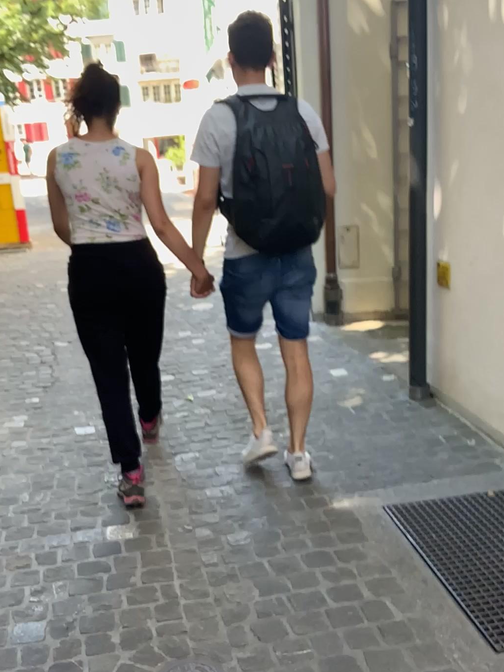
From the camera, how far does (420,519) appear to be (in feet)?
9.39

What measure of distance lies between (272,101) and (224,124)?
0.19 metres

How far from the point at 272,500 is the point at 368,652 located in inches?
40.7

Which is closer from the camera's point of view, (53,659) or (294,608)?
(53,659)

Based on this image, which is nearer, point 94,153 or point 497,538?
point 497,538

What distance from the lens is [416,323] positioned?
4075mm

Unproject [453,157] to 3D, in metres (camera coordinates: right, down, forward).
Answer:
(0.90, -0.80, 3.63)

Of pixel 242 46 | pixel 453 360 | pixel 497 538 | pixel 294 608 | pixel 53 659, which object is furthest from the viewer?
pixel 453 360

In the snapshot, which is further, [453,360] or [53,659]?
[453,360]

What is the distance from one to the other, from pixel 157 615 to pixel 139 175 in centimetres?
162

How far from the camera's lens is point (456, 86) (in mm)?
3523

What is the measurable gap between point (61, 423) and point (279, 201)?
193 centimetres

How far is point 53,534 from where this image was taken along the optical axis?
289 centimetres

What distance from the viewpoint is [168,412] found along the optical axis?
4272 millimetres

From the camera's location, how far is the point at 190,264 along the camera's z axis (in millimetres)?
3018

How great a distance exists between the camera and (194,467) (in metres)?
3.50

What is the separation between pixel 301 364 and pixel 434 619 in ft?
4.09

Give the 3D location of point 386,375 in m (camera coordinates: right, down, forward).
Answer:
(0.78, 0.23, 4.62)

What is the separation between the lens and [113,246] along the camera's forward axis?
3.03m

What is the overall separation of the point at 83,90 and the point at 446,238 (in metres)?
1.79

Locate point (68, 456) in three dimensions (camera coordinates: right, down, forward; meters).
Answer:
(-0.85, 0.56, 3.65)

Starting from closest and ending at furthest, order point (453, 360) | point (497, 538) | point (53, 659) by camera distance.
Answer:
point (53, 659) → point (497, 538) → point (453, 360)

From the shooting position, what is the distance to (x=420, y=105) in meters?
3.82
